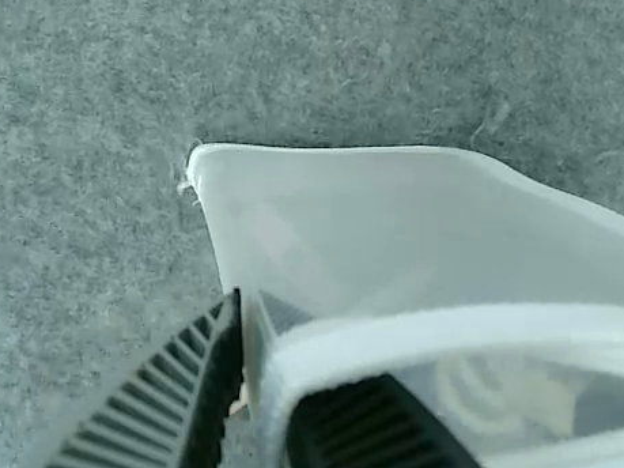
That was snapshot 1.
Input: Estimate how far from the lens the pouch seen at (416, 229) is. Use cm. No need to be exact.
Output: I'd estimate 27cm.
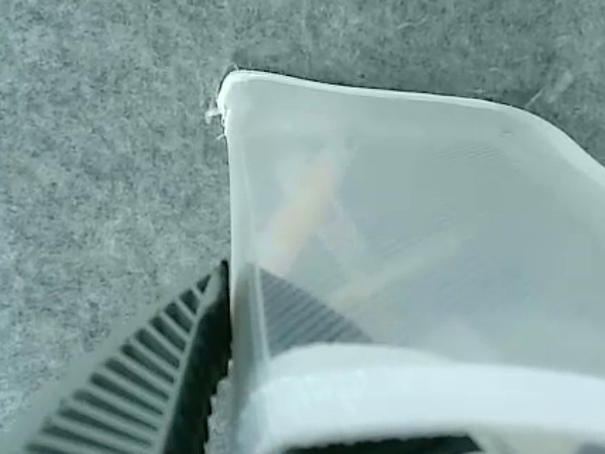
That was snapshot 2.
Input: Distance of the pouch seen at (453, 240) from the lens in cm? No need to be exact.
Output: I'd say 26cm.
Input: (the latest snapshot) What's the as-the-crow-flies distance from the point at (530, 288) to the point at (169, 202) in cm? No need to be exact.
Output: They're about 15cm apart.
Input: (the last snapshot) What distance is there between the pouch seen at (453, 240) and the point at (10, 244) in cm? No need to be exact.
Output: They're about 18cm apart.
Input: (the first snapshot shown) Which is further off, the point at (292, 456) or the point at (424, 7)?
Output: The point at (424, 7) is deeper.
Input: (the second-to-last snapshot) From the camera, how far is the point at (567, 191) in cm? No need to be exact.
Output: The camera is 30cm from the point at (567, 191).
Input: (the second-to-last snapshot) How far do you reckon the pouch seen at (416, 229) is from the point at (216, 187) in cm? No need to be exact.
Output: 9cm
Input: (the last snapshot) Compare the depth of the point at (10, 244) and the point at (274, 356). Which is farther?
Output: The point at (10, 244).
